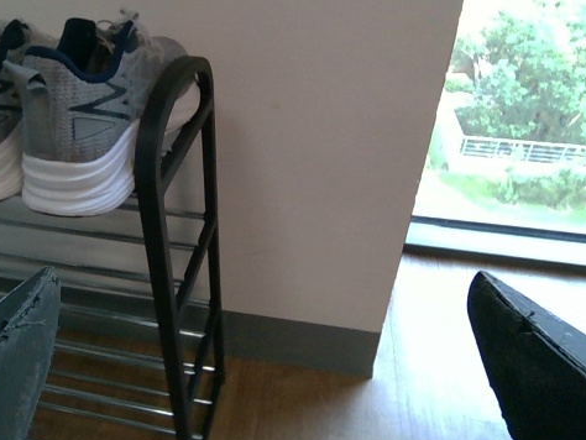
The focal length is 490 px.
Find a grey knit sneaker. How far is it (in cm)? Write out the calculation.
Location: (84, 88)
Edge pixels: (90, 21), (114, 206)
Size in the image = sqrt((114 - 90)**2 + (206 - 21)**2) = 187 px
Physical size ~ 13.6 cm
Distance = focal length * physical size / size in the image = 490 * 13.6 / 187 = 35.6 cm
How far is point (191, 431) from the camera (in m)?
0.548
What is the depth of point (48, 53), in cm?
31.7
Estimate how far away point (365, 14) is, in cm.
50.4
